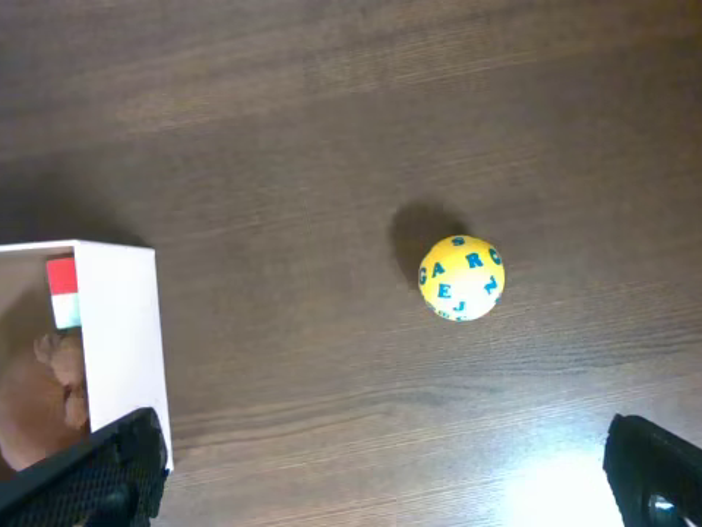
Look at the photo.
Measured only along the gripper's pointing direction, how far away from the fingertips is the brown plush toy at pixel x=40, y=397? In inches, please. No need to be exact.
approximately 7 in
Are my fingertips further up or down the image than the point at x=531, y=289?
down
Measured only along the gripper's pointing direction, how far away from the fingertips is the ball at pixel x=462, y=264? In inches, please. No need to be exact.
approximately 10 in
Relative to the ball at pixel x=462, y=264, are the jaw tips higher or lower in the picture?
lower
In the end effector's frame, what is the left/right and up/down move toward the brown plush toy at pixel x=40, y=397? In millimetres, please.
left: 248 mm and down: 153 mm
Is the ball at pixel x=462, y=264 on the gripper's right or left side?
right
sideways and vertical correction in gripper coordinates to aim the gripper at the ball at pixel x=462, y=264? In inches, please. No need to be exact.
right: 2 in and down: 3 in
